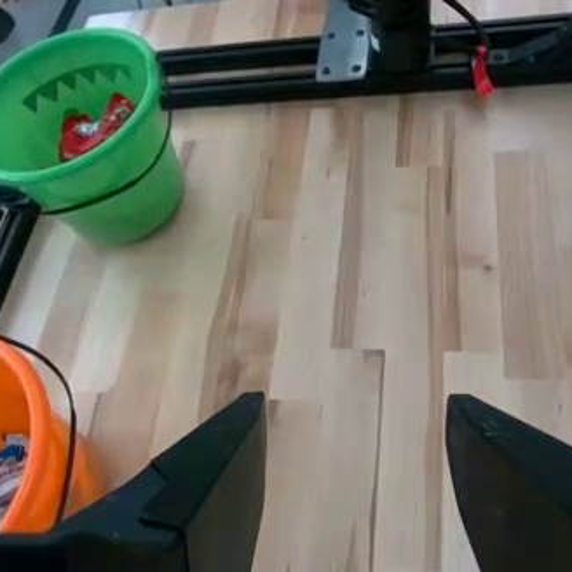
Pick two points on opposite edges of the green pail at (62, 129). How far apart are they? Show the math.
Physical span ≈ 17.2 cm
Endpoints: (45, 41), (84, 236)
Span in the image = √((84 − 45)² + (236 − 41)²) = 199 px
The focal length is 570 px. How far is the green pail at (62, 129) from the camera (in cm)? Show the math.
Depth = focal length × physical span ÷ span in the image = 570 × 17.2 ÷ 199 = 49.3 cm
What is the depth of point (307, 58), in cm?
60.4
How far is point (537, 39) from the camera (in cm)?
55.3
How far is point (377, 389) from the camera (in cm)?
42.8
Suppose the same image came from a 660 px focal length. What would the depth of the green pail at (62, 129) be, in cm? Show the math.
Depth = focal length × physical span ÷ span in the image = 660 × 17.2 ÷ 199 = 57.0 cm
